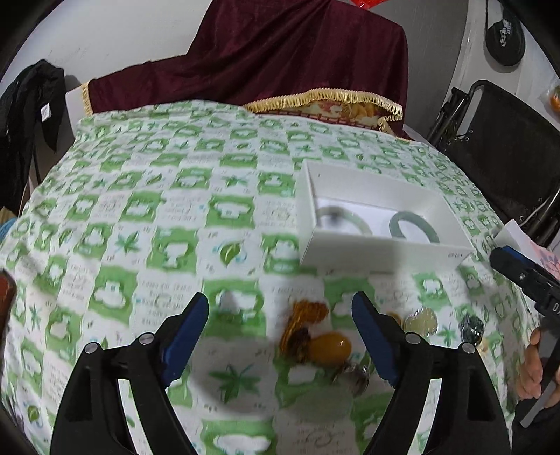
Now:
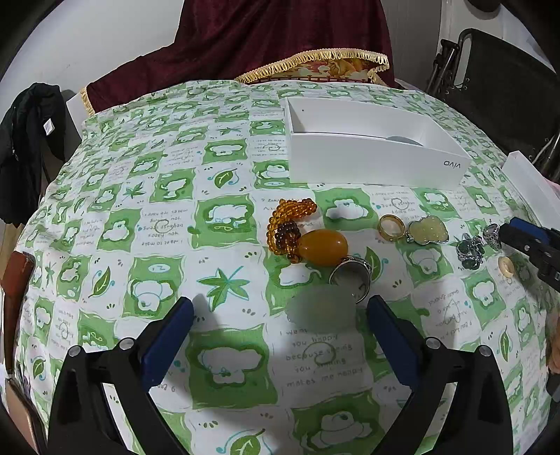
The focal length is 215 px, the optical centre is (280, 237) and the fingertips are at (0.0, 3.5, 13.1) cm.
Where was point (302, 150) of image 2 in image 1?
[321, 244]
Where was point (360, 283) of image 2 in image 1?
[357, 378]
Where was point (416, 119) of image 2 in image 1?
[425, 196]
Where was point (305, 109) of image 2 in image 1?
[321, 174]
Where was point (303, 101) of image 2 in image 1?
[321, 167]
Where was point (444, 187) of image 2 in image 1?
[441, 271]
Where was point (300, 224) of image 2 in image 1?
[311, 326]
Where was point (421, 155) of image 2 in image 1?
[428, 250]
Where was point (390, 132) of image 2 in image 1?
[399, 205]
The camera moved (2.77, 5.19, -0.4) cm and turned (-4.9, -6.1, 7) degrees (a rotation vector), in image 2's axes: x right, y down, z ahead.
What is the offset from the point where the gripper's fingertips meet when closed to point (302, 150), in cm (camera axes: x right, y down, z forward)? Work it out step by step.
Same point in image 1: (321, 244)
Lens distortion: too large to triangulate
Estimated depth ~ 14.9 cm
Right of the camera ~ 1.7 cm
Down from the camera ~ -6.5 cm
Offset = (right, down, depth) - fingertips = (1.7, -6.5, 14.9) - (0.0, 3.5, 13.1) = (1.7, -10.0, 1.8) cm
Between the fingers? no
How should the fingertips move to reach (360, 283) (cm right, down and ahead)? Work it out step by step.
Same point in image 1: (357, 378)
Lens distortion: too large to triangulate
Estimated depth ~ 12.1 cm
Right of the camera ~ 4.8 cm
Down from the camera ~ 2.7 cm
Offset = (right, down, depth) - fingertips = (4.8, 2.7, 12.1) - (0.0, 3.5, 13.1) = (4.8, -0.8, -1.0) cm
Between the fingers? maybe
